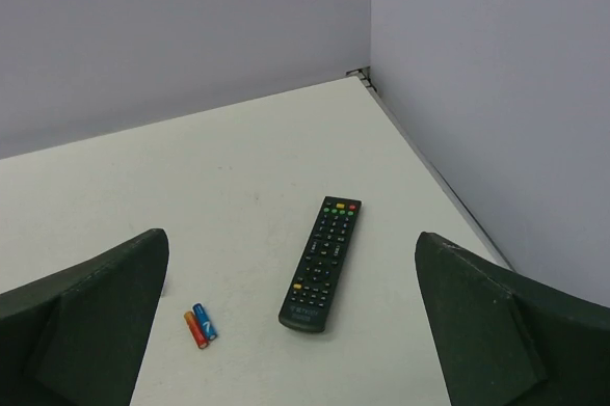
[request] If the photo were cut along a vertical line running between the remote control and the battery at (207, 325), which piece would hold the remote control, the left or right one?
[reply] Right
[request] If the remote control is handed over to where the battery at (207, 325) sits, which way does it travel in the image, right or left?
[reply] Left
